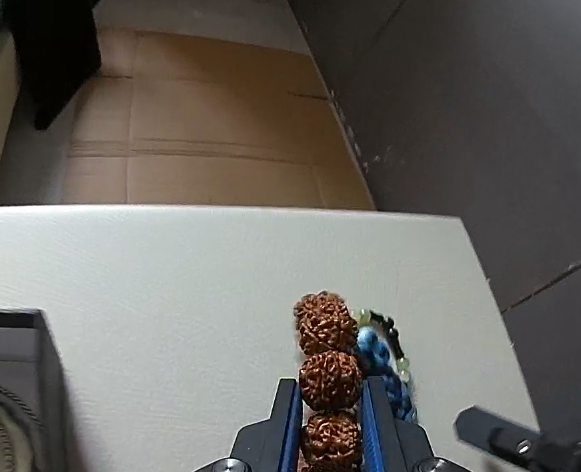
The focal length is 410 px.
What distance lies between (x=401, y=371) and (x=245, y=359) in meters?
0.091

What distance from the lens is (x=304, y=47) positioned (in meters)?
1.254

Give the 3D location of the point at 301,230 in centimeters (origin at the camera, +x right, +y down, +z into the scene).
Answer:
(0.6, -0.3, 25.0)

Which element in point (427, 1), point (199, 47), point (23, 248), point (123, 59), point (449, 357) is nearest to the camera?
point (23, 248)

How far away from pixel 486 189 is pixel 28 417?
719 mm

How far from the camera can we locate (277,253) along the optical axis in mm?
235

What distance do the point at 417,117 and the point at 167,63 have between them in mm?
632

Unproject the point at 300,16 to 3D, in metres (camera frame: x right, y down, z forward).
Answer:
(0.019, -0.784, 1.311)

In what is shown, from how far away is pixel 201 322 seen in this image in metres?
0.196

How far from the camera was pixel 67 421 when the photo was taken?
0.146 metres

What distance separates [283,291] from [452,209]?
60.7 cm

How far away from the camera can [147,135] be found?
819 millimetres

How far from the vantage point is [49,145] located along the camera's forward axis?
71.7 centimetres

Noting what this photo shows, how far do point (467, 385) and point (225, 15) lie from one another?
4.279 feet

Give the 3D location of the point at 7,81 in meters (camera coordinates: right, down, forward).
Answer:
(-0.465, -0.265, 0.522)

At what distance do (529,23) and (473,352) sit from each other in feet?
2.053

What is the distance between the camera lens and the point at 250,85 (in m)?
1.029

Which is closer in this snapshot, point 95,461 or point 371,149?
point 95,461

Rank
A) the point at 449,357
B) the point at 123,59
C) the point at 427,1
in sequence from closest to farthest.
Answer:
the point at 449,357 < the point at 427,1 < the point at 123,59

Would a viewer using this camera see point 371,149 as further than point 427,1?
Yes

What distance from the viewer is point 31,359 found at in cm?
14.4

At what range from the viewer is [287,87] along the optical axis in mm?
1084
